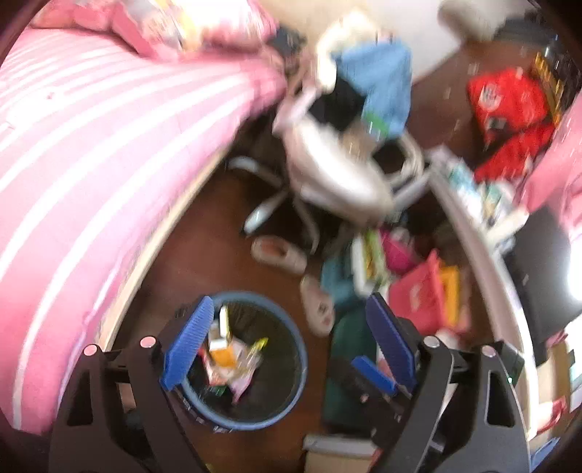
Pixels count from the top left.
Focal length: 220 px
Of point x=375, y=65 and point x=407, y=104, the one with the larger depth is point x=407, y=104.
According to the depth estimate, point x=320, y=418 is 24.9 inches from the camera.
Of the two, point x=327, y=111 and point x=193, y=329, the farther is point x=327, y=111.
